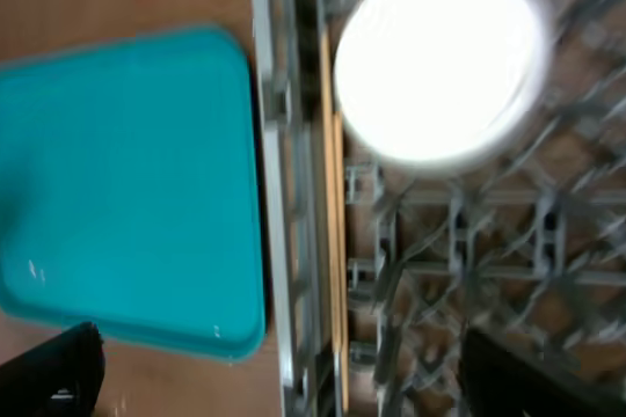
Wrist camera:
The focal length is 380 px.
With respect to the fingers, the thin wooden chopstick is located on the right.
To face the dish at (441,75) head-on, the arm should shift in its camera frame up.
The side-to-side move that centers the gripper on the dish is 7.7 centimetres to the right.
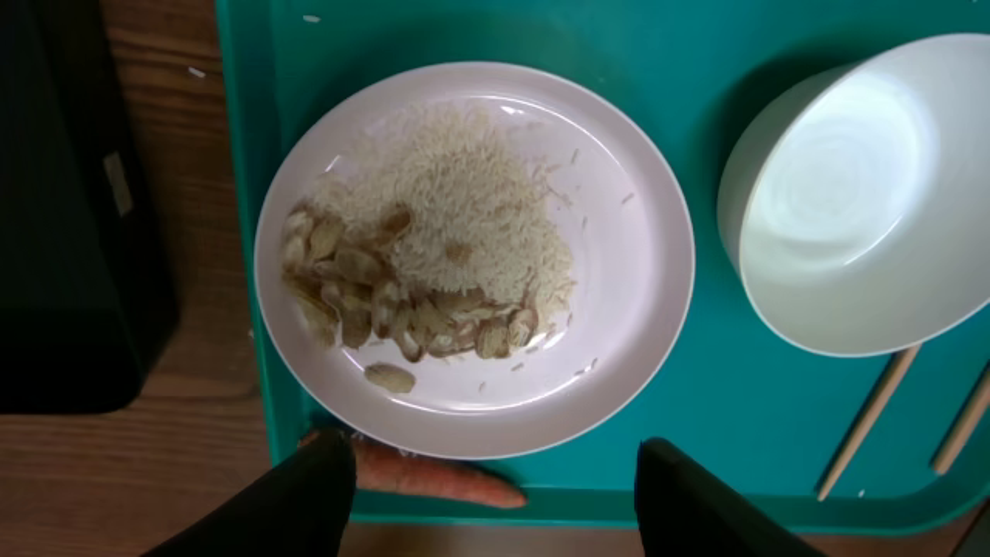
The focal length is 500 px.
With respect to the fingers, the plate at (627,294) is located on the right.
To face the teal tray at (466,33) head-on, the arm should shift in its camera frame up.
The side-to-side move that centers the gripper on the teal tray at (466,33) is 1.1 centimetres to the left.
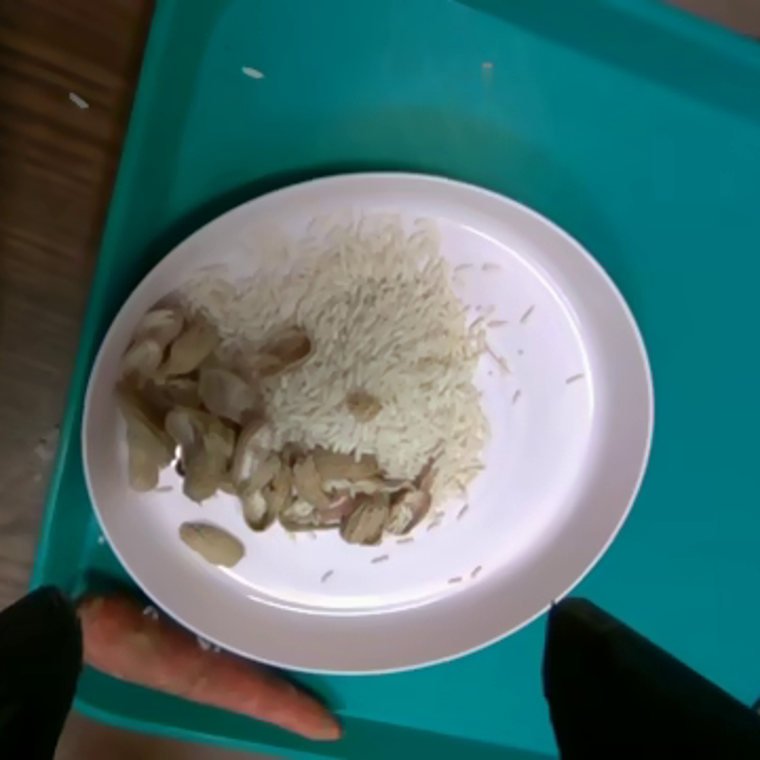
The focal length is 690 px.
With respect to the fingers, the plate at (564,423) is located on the right.
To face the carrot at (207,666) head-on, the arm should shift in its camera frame down.
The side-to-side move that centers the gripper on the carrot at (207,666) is 4.2 centimetres to the left.
